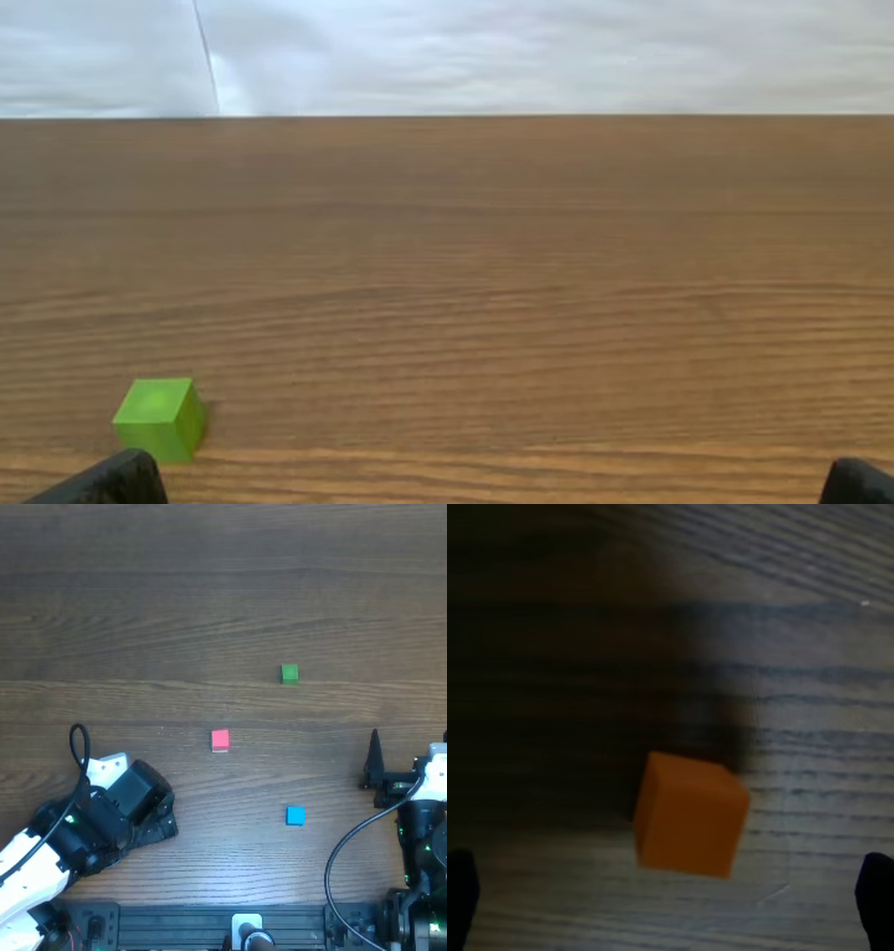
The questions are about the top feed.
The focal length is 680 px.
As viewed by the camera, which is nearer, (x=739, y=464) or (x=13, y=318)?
(x=739, y=464)

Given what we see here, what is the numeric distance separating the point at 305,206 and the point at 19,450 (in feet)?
0.774

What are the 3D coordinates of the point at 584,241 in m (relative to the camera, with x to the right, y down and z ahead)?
(0.091, -0.006, 0.442)

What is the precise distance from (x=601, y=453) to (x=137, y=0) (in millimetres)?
529

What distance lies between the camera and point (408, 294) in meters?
0.402

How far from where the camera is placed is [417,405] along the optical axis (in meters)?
0.325

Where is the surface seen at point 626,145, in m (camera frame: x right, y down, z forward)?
(0.150, -0.087, 0.561)

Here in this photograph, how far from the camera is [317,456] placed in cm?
30.1

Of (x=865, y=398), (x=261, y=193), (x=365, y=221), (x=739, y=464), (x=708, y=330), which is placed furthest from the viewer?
(x=261, y=193)

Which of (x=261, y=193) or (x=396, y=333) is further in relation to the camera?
(x=261, y=193)

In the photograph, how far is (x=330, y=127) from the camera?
60.7cm

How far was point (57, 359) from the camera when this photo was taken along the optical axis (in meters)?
0.366

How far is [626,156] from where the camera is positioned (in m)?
0.543

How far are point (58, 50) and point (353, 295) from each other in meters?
0.405

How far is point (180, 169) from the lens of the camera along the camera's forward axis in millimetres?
550

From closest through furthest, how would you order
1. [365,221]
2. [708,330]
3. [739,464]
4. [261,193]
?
[739,464] < [708,330] < [365,221] < [261,193]

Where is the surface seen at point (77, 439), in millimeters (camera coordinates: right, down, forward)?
(-171, 87, 319)

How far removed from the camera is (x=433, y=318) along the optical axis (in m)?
0.382

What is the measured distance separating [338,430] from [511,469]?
8.3cm

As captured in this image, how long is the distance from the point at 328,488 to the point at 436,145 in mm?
341

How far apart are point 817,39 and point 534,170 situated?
11.06 inches

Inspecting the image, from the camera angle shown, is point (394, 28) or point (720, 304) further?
point (394, 28)

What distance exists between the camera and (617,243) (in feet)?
1.438
